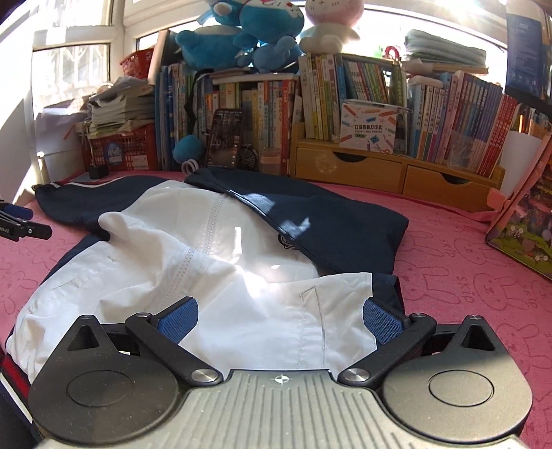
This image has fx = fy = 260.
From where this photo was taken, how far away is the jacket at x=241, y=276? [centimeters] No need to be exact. Approx. 24 centimeters.
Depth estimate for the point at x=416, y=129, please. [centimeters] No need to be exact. Approx. 46 centimeters.
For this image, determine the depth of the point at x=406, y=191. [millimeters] Approx. 506 millimeters.
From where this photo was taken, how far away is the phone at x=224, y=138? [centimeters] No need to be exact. Approx. 56 centimeters.
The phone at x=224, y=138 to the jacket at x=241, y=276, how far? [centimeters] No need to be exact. Approx. 43 centimeters.
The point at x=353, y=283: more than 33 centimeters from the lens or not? No.
